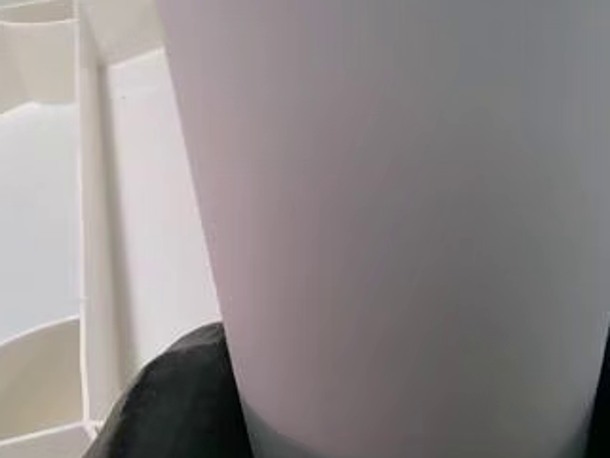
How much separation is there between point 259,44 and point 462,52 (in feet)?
0.046

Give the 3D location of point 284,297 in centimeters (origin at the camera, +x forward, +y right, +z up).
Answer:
(5.9, -0.2, -0.5)

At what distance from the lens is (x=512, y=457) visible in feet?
0.207

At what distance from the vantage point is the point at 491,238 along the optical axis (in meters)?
0.055

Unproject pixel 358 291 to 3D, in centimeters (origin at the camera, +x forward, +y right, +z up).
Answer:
(5.7, 0.4, -0.5)

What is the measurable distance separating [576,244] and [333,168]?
0.019 meters

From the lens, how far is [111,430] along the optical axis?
0.068m

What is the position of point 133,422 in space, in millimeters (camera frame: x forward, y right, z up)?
(67, -15, -17)

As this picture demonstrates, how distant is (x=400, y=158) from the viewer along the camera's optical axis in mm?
53

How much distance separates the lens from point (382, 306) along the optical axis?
5.7 cm

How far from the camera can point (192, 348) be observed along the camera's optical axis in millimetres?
75

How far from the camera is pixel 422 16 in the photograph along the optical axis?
0.051 m

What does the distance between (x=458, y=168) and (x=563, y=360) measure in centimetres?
2.0

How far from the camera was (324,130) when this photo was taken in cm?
5.4

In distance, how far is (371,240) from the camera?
0.181 feet

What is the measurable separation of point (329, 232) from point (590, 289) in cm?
2.1

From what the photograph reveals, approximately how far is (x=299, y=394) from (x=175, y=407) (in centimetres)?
1.2
